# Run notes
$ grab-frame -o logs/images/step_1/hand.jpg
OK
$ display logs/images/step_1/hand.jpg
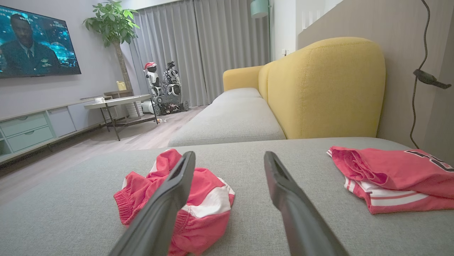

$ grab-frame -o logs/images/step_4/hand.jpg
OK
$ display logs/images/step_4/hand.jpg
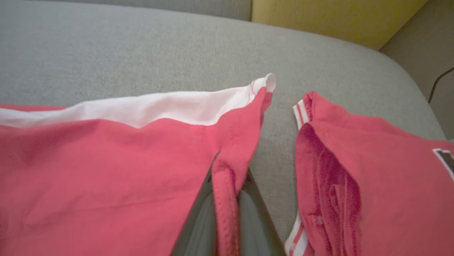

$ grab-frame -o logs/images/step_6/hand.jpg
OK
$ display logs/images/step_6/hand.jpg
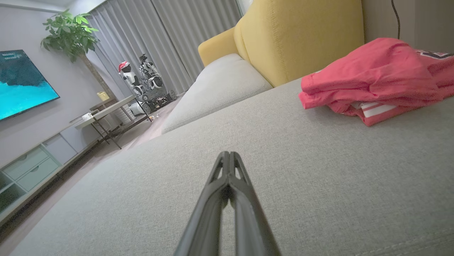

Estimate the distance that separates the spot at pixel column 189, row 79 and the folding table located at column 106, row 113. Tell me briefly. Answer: ~84.4 inches
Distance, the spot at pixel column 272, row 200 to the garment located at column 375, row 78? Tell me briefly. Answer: 7.9 inches or so.
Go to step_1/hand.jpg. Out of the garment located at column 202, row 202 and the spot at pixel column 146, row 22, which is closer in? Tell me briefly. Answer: The garment located at column 202, row 202 is nearer.
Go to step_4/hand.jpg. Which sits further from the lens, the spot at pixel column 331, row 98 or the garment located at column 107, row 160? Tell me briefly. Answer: The spot at pixel column 331, row 98, I'd say.
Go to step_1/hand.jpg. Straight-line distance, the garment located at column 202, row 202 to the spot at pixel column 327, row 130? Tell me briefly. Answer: It comes to 23.7 inches.
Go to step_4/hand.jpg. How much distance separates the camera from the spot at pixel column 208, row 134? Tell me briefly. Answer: Close to 6.4 inches.
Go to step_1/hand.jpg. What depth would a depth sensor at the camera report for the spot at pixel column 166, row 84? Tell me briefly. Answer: The camera is 140.9 inches from the spot at pixel column 166, row 84.
